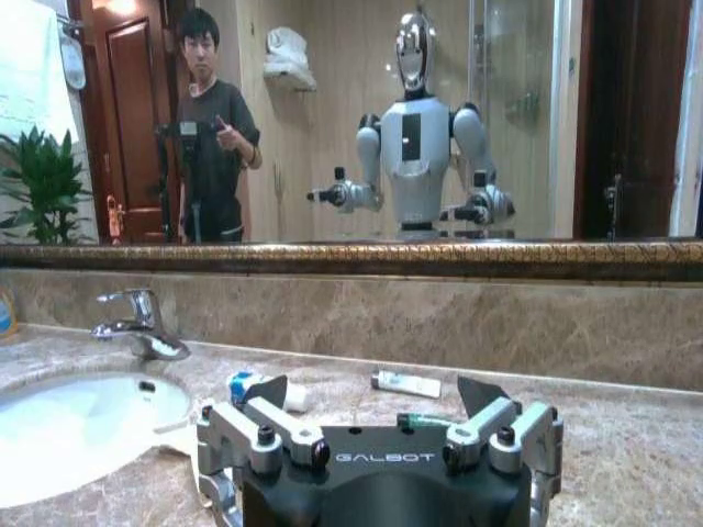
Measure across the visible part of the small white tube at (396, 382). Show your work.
Real size: about 11.5 cm
Endpoints: (371, 378), (440, 389)
Size in pixels = sqrt((440 - 371)^2 + (389 - 378)^2) = 70 px
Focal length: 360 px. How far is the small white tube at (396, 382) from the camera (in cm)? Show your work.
Depth = focal length * real size / size in pixels = 360 * 11.5 / 70 = 59.1 cm
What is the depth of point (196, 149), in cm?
161.8
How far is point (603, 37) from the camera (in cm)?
129.1
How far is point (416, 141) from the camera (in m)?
1.336
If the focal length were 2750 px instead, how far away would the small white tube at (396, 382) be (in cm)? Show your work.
Depth = focal length * real size / size in pixels = 2750 * 11.5 / 70 = 451.8 cm
